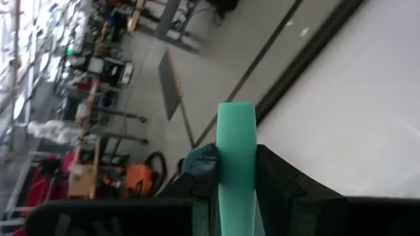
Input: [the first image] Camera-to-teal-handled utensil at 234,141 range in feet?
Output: 0.3 feet.
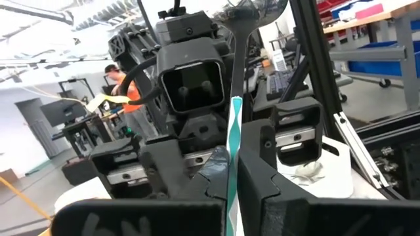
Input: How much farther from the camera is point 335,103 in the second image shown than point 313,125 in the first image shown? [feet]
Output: 0.5 feet.
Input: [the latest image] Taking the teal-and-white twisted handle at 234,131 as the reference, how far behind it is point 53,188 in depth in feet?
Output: 11.6 feet.
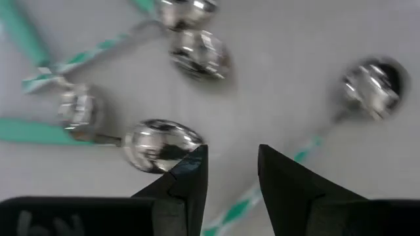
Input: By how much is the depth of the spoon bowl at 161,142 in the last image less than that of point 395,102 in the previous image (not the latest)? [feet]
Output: 6.8 feet.
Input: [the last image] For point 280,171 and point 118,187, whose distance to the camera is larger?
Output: Point 118,187.
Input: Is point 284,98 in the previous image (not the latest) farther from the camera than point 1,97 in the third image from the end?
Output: Nope.
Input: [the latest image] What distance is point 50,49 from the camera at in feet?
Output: 0.6 feet.
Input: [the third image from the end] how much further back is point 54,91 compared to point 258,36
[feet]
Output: 9.6 feet.
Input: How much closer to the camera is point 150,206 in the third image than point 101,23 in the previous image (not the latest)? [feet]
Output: 13.7 feet.
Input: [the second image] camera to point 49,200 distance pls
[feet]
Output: 10.5 feet.
